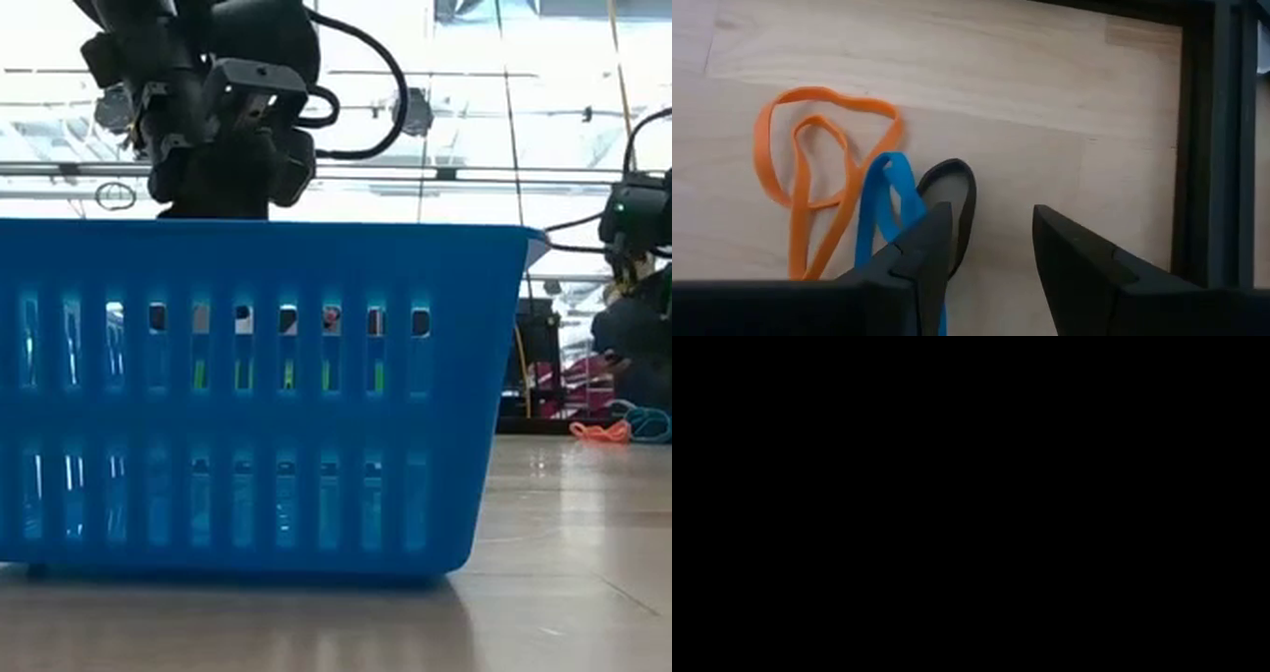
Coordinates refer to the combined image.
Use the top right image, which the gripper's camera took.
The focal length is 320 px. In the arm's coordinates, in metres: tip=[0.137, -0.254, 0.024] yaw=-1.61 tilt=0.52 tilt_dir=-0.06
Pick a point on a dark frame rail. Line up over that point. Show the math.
Dark frame rail: pixel (1214, 130)
Spot straight below the gripper: (987, 214)
Error right in the picture ~ 0.099 m
Error up in the picture ~ 0.037 m
Picture right, in the arm's axes = (cos(yaw), sin(yaw)) = (cos(-1.61), sin(-1.61)) = (-0.039, -0.999)
Picture up, in the arm's axes = (-sin(yaw), cos(yaw)) = (0.999, -0.039)
Move = error right * picture right + error up * picture up = 0.099 * (-0.039, -0.999) + 0.037 * (0.999, -0.039) = (0.033, -0.100) m
Target = tip + move = (0.137, -0.254) + (0.033, -0.100) = (0.170, -0.354) m
Length of the move = sqrt(0.033**2 + (-0.100)**2) = 0.105 m
Lined up to begin with (within 0.02 m)? 0.105 >= 0.02, so no
